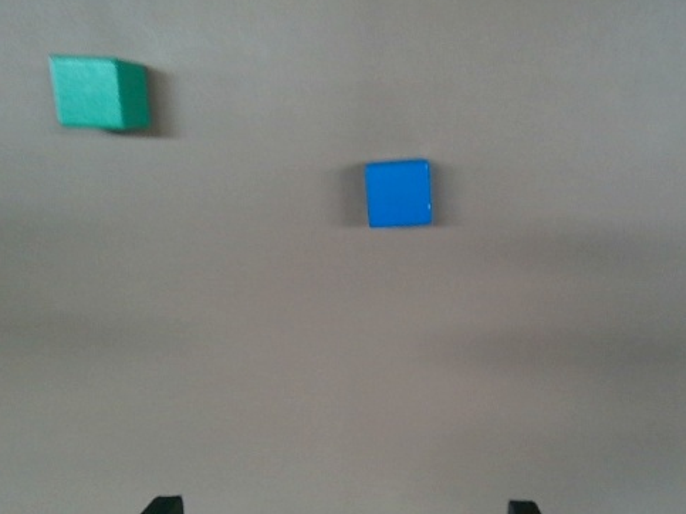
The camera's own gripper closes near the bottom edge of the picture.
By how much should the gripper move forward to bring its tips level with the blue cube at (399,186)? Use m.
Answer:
Measured along the approach axis, the fingertips are short of the blue cube at (399,186) by 0.277 m.
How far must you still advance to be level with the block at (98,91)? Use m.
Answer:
The axial distance from the jaws to the block at (98,91) is 0.265 m.
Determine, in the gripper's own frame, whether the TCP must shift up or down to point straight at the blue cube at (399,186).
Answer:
To aim directly at the blue cube at (399,186), the end effector must shift, in its own frame, up.
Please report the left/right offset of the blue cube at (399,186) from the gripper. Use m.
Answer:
The left/right displacement of the blue cube at (399,186) relative to the tool tip is 0.022 m right.
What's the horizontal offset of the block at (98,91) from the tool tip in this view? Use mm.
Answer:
Laterally, the block at (98,91) lies away from the gripper tips by 201 mm left.
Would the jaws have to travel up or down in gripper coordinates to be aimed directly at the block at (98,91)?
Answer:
In the end effector's frame, pointing straight at the block at (98,91) requires the gripper to move up.
